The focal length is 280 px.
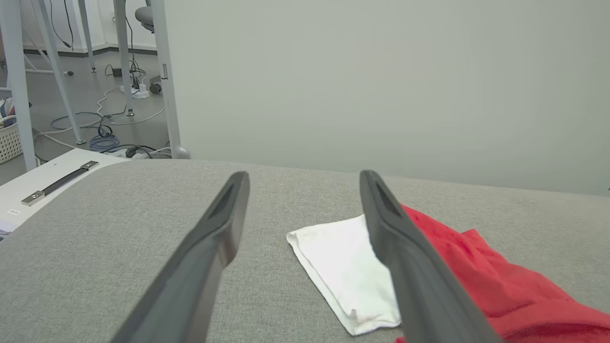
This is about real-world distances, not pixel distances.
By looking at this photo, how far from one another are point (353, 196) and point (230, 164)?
0.21 m

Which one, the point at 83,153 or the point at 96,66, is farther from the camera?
the point at 96,66

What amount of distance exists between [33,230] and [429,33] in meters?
0.71

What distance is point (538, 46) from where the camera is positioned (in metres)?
0.56

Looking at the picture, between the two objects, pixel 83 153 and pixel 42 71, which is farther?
pixel 42 71

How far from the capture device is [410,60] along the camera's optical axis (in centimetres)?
58.0

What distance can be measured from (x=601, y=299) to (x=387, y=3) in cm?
53.5

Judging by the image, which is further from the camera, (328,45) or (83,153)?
(83,153)

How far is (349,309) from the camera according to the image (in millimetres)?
253

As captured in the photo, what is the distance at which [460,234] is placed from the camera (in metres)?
0.31

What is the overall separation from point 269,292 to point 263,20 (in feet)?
1.67

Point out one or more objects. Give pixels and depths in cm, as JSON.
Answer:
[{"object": "garment", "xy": [466, 274], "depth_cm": 25.0}]

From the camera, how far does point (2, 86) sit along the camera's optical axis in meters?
1.56

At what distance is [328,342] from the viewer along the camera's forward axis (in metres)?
0.23

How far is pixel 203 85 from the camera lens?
2.070 feet

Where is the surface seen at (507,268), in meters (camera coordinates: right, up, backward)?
(0.193, -0.092, -0.273)

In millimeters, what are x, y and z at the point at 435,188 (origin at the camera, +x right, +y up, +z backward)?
(210, -27, -460)

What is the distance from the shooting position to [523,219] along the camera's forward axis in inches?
15.90
